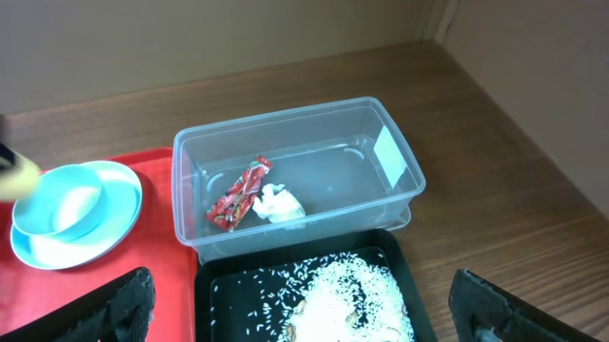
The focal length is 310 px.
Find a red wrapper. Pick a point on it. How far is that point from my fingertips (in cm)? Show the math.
Where the fingertips would meet: pixel (301, 283), depth ≈ 9.5 cm
Red wrapper: pixel (231, 207), depth ≈ 46.3 cm
Ahead = object depth − fingertip depth = 46.3 − 9.5 = 36.8 cm
Right of the fingertips ≈ -10.5 cm
Down from the fingertips ≈ 2.2 cm
Distance = √(ahead² + right² + down²) = √(36.8² + (-10.5)² + 2.2²) = 38.3 cm
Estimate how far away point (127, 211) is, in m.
0.475
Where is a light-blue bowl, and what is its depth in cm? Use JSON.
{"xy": [58, 215], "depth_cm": 47.5}
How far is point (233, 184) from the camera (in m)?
0.499
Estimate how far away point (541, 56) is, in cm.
52.7
